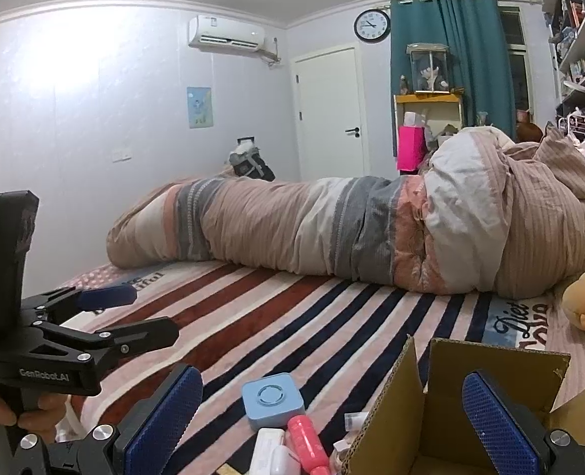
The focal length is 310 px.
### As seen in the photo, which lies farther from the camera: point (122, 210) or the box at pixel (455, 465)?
Point (122, 210)

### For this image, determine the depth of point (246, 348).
1.8 feet

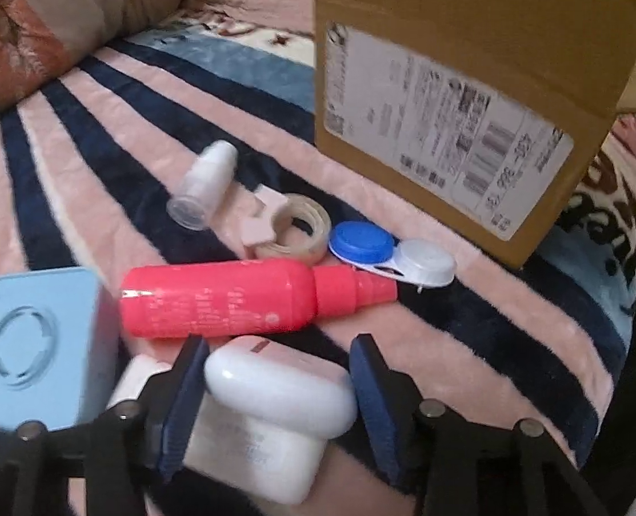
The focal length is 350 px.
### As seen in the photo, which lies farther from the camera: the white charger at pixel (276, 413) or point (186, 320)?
Point (186, 320)

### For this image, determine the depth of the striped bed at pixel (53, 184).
0.7 feet

